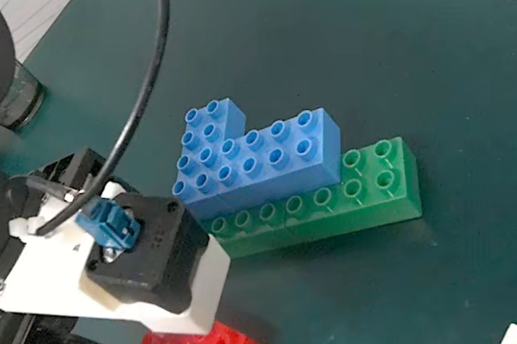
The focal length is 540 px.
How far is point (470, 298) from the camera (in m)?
0.228
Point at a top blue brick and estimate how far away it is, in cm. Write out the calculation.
Location: (240, 168)
Endpoints: (177, 168), (337, 126)
Size in the image = sqrt((337 - 177)^2 + (168 - 126)^2) = 165 px
Actual size ≈ 9.2 cm
Depth = focal length * actual size / size in the image = 540 * 9.2 / 165 = 30.1 cm
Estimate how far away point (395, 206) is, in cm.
25.4
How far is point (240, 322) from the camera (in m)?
0.287
